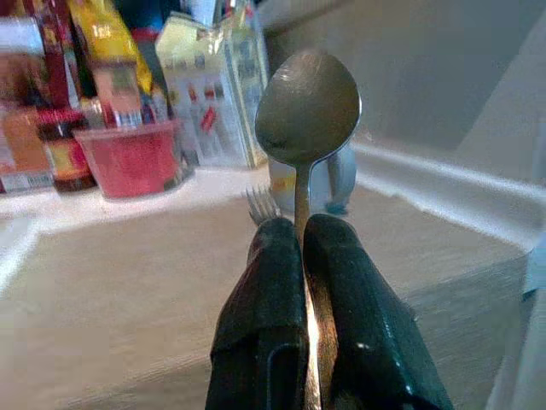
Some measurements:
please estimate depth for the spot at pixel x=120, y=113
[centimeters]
41.2 centimeters.
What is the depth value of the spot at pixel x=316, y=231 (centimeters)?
8.6 centimeters.
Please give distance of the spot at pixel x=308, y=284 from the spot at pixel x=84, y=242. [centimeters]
28.0 centimeters.
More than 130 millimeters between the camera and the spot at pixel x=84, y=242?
Yes.
